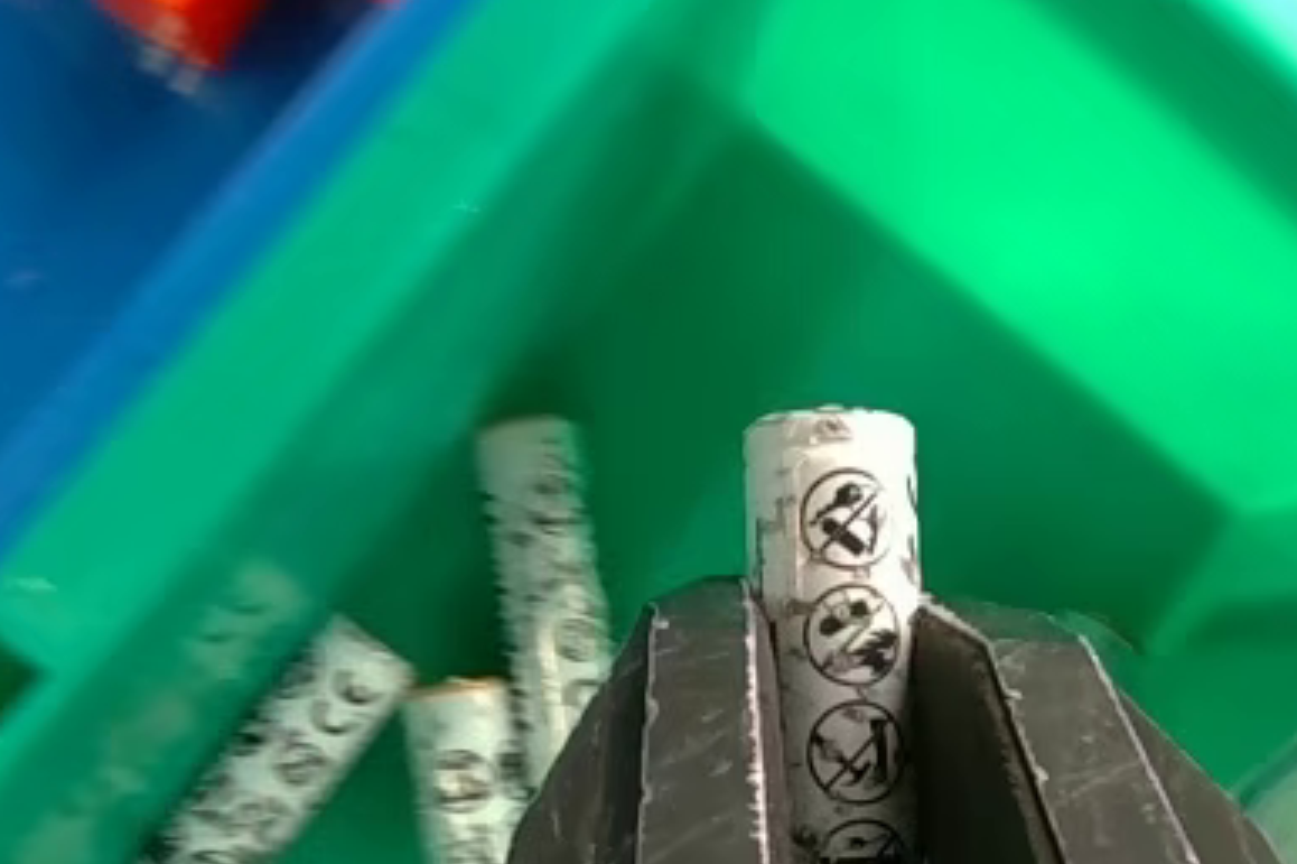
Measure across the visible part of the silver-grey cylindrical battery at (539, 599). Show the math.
Physical span ≈ 1.2 cm
Endpoints: (503, 605), (599, 591)
Span in the image = √((599 − 503)² + (605 − 591)²) = 97 px
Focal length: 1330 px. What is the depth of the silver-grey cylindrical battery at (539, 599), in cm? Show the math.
Distance from the camera = focal length × physical span ÷ span in the image = 1330 × 1.2 ÷ 97 = 16.5 cm
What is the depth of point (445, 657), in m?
0.173
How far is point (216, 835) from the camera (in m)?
0.158
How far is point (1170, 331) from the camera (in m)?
0.162
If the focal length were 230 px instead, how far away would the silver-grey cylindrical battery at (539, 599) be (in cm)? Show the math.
Distance from the camera = focal length × physical span ÷ span in the image = 230 × 1.2 ÷ 97 = 2.8 cm
